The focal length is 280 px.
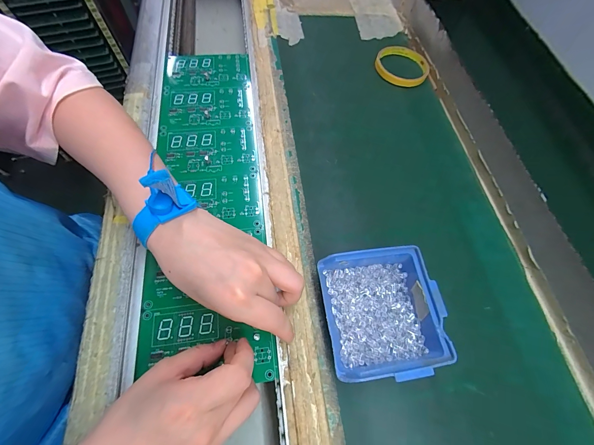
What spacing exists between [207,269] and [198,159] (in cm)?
20.3

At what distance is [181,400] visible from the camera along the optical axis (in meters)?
0.18

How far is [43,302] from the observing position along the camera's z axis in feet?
0.81

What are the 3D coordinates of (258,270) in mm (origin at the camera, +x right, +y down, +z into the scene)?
(-29, 36, 205)

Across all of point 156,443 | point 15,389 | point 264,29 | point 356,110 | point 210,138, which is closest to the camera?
point 156,443

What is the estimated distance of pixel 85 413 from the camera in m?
0.23

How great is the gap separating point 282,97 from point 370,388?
37.2 centimetres

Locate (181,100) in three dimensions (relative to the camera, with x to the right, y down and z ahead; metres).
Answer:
(-0.168, -0.178, 0.404)

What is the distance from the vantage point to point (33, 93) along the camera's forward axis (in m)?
0.23

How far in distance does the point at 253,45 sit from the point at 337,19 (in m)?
0.18

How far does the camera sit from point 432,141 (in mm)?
385

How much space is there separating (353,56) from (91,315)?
51.2 cm

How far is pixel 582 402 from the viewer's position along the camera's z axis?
25.4cm

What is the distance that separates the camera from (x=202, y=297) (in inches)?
8.13

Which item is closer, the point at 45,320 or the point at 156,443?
the point at 156,443

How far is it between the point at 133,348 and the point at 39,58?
0.27 meters

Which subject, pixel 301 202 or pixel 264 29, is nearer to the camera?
pixel 301 202

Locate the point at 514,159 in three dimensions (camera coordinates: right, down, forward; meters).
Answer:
(0.245, -0.071, 0.311)

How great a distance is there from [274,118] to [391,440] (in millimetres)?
375

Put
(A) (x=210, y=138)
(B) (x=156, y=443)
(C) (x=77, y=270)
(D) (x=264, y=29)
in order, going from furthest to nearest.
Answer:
(D) (x=264, y=29) → (A) (x=210, y=138) → (C) (x=77, y=270) → (B) (x=156, y=443)

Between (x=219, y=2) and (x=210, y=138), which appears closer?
(x=210, y=138)

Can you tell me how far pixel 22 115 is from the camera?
0.25 m

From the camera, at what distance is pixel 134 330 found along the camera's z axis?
0.26m
